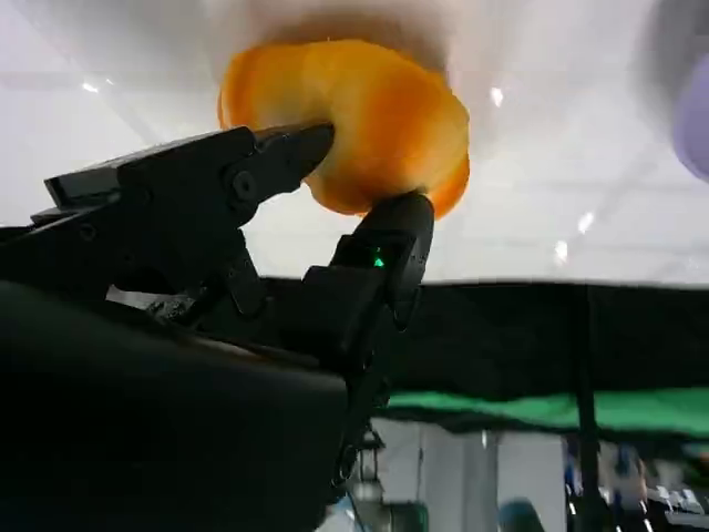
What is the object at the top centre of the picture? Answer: A golden-orange item that looks like a bread roll
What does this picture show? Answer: A black robotic gripper is touching a golden-orange, bread-like item on a shiny white surface.
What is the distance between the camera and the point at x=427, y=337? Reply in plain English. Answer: The depth is 72.4 centimeters.
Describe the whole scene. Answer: A black two-fingered gripper reaches in from the left and presses against a rounded, golden-orange item that looks like bread on a glossy white surface. Part of a light purple object shows at the right edge. Below the white surface there is a dark area with a strip of green, and a blurry room is visible at the bottom.
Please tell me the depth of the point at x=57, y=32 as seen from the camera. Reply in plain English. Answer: Around 16.4 centimeters.
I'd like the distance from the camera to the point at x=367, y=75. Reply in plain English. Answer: Roughly 13.7 centimeters from the viewpoint.
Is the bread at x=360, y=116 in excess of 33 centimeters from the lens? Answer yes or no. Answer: no
